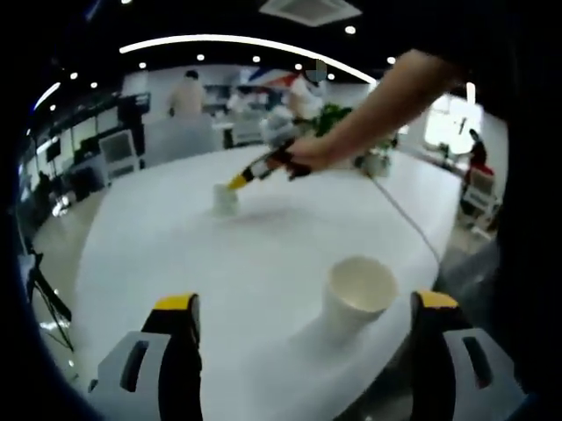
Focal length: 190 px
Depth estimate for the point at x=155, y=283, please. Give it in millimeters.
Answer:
About 238 mm
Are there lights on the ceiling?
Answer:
Yes, there are lights on the ceiling.
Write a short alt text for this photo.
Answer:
Gripper's view of a white tabletop in an office
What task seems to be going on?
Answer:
Handling cups on a table
